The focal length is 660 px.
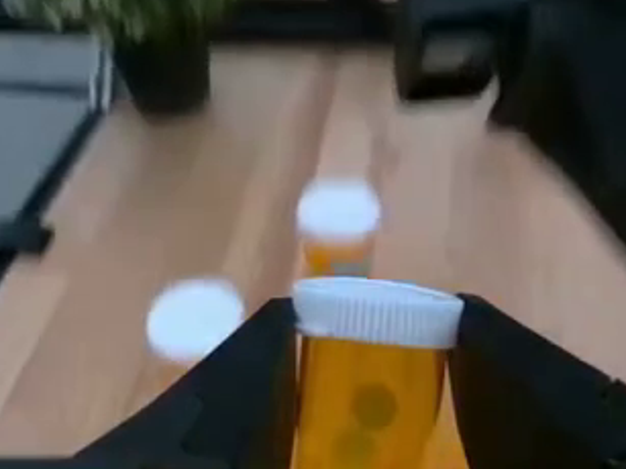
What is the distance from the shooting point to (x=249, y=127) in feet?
1.71

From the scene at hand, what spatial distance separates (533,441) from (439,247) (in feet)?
1.16

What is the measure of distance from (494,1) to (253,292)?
0.27 metres

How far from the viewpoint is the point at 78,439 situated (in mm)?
340

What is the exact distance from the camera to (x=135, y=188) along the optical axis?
0.47 meters

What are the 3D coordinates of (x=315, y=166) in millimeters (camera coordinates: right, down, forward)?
(1, -50, 484)

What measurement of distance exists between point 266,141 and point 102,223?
137mm

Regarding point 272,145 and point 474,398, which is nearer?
point 474,398

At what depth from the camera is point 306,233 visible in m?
0.35

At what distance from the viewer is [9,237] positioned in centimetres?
43.4

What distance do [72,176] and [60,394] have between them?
0.618 feet

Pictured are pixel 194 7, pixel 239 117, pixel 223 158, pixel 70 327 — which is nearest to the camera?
pixel 70 327

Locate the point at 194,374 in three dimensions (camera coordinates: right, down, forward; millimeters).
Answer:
(-14, 16, 76)

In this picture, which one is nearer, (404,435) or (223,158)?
(404,435)

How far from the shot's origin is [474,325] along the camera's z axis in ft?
0.31

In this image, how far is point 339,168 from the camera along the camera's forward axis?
48.1cm

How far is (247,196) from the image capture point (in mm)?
464

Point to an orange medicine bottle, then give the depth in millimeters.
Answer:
[363,417], 96 millimeters
